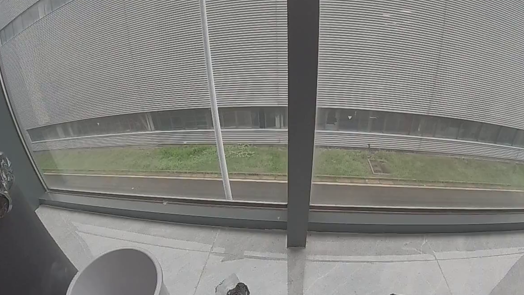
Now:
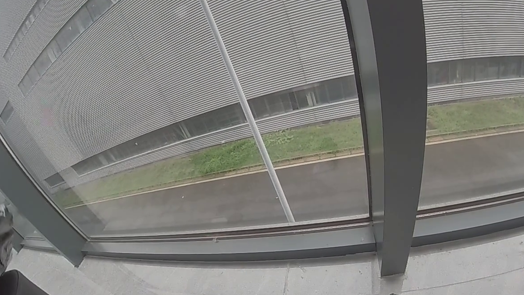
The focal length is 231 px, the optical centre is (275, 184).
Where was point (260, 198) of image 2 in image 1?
[208, 173]
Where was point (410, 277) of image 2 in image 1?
[309, 251]
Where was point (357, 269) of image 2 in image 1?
[271, 240]
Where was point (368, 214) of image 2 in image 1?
[287, 202]
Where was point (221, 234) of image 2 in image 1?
[171, 200]
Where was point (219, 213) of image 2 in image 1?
[174, 180]
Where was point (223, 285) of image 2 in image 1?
[163, 238]
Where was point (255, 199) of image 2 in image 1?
[204, 173]
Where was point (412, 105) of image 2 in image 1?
[305, 115]
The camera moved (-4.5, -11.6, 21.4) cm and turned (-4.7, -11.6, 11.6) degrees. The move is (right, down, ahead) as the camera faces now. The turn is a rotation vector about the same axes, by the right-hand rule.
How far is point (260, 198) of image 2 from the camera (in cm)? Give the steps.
Match in image 1: (208, 173)
Lens distortion: small
With the camera's turn undone = (208, 173) rotated by (4.7, 11.6, -11.6) degrees = (253, 163)
Shift in y = 163 - 198 = -35 px
Pixels from centre = 163 - 184 = -21 px
Depth = (focal length * move down - pixels from centre * move ahead) / shift = (231 * (-11.6) - (-21) * 21.4) / (-35) = (-2679.6 - (-449.4)) / (-35) = -2230.2 / (-35) = 63.7 cm
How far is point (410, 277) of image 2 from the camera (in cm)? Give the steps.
Match in image 1: (309, 251)
Lens distortion: too large to triangulate
Depth: about 51.0 cm
